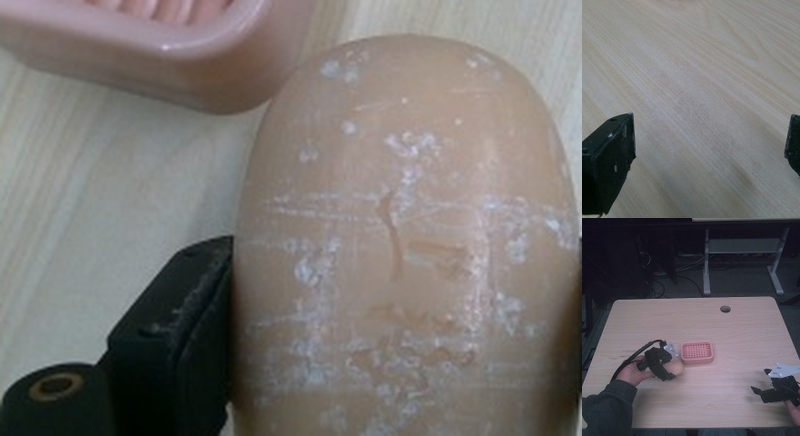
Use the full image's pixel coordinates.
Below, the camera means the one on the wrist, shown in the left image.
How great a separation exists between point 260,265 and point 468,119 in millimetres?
37

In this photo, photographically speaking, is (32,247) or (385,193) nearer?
(385,193)

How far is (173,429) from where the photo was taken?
2.70 inches

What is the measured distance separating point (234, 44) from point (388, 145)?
57mm

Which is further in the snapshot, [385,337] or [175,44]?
[175,44]

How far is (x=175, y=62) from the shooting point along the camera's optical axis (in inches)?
4.97

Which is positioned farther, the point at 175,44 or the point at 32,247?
the point at 32,247

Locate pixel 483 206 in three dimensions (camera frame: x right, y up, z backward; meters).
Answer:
(0.027, 0.002, -0.075)

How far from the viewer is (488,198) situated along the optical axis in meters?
0.075

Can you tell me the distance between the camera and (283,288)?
0.078m

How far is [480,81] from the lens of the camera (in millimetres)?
83

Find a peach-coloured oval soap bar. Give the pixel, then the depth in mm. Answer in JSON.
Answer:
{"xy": [411, 293], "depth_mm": 72}

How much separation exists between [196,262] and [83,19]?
7.0 centimetres

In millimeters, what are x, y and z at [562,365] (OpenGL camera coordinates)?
(39, -21, -76)

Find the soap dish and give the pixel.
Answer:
(126,1)

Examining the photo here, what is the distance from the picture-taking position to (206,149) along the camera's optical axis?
15.2 cm

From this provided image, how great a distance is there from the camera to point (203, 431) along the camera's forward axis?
76 mm

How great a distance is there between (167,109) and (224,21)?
4.0 centimetres

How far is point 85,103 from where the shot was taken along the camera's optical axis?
15.8 cm
